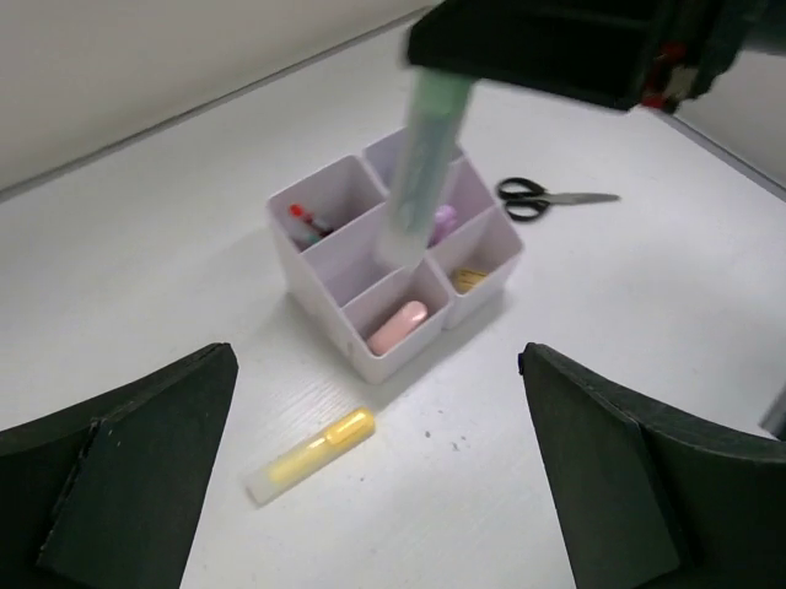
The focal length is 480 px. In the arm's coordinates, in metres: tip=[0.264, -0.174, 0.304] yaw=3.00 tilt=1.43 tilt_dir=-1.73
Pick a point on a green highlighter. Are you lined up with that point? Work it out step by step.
Green highlighter: pixel (424, 166)
Going straight down, the gripper lands at: (360, 502)
Error right in the picture ~ 0.019 m
Error up in the picture ~ 0.094 m
Picture right, in the arm's axes = (cos(yaw), sin(yaw)) = (cos(3.00), sin(3.00)) = (-0.990, 0.141)
Picture up, in the arm's axes = (-sin(yaw), cos(yaw)) = (-0.141, -0.990)
Move = error right * picture right + error up * picture up = 0.019 * (-0.990, 0.141) + 0.094 * (-0.141, -0.990) = (-0.032, -0.090) m
Target = tip + move = (0.264, -0.174) + (-0.032, -0.090) = (0.232, -0.264) m
Length of the move = sqrt((-0.032)**2 + (-0.090)**2) = 0.096 m
Lined up (within 0.02 m)? 0.096 >= 0.02, so no
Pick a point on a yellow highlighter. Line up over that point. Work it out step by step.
Yellow highlighter: pixel (310, 455)
Going straight down, the gripper lands at: (360, 502)
Error right in the picture ~ -0.044 m
Error up in the picture ~ 0.035 m
Picture right, in the arm's axes = (cos(yaw), sin(yaw)) = (cos(3.00), sin(3.00)) = (-0.990, 0.141)
Picture up, in the arm's axes = (-sin(yaw), cos(yaw)) = (-0.141, -0.990)
Move = error right * picture right + error up * picture up = -0.044 * (-0.990, 0.141) + 0.035 * (-0.141, -0.990) = (0.039, -0.041) m
Target = tip + move = (0.264, -0.174) + (0.039, -0.041) = (0.303, -0.215) m
Length of the move = sqrt(0.039**2 + (-0.041)**2) = 0.057 m
Lined up to begin with (within 0.02 m)? 0.057 >= 0.02, so no
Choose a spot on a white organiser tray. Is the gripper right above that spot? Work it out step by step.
White organiser tray: pixel (322, 288)
Going straight down, the gripper lands at: (360, 502)
Error right in the picture ~ -0.037 m
Error up in the picture ~ 0.144 m
Picture right, in the arm's axes = (cos(yaw), sin(yaw)) = (cos(3.00), sin(3.00)) = (-0.990, 0.141)
Picture up, in the arm's axes = (-sin(yaw), cos(yaw)) = (-0.141, -0.990)
Move = error right * picture right + error up * picture up = -0.037 * (-0.990, 0.141) + 0.144 * (-0.141, -0.990) = (0.016, -0.148) m
Target = tip + move = (0.264, -0.174) + (0.016, -0.148) = (0.280, -0.322) m
Length of the move = sqrt(0.016**2 + (-0.148)**2) = 0.149 m
Lined up (within 0.02 m)? 0.149 >= 0.02, so no
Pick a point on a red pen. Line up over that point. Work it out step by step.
Red pen: pixel (311, 220)
Going straight down, the gripper lands at: (360, 502)
Error right in the picture ~ -0.051 m
Error up in the picture ~ 0.209 m
Picture right, in the arm's axes = (cos(yaw), sin(yaw)) = (cos(3.00), sin(3.00)) = (-0.990, 0.141)
Picture up, in the arm's axes = (-sin(yaw), cos(yaw)) = (-0.141, -0.990)
Move = error right * picture right + error up * picture up = -0.051 * (-0.990, 0.141) + 0.209 * (-0.141, -0.990) = (0.021, -0.214) m
Target = tip + move = (0.264, -0.174) + (0.021, -0.214) = (0.285, -0.388) m
Length of the move = sqrt(0.021**2 + (-0.214)**2) = 0.215 m
Lined up to begin with (within 0.02 m)? 0.215 >= 0.02, so no
